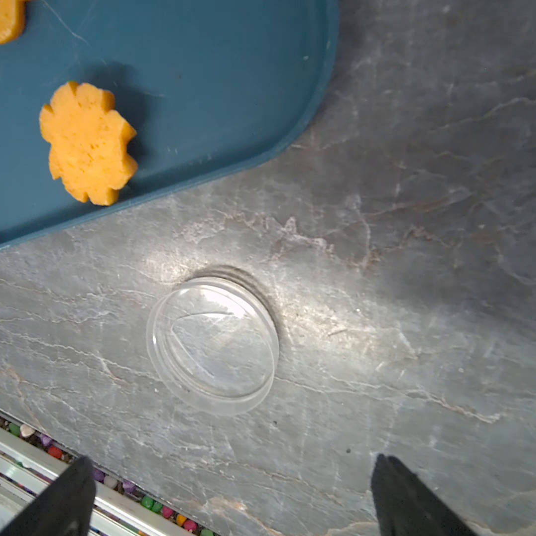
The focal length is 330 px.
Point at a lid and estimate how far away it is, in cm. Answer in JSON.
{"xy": [212, 331], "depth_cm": 16.6}
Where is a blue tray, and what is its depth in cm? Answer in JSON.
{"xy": [215, 73], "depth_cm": 12.1}
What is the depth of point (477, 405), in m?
0.136
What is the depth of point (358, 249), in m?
0.130
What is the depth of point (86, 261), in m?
0.177
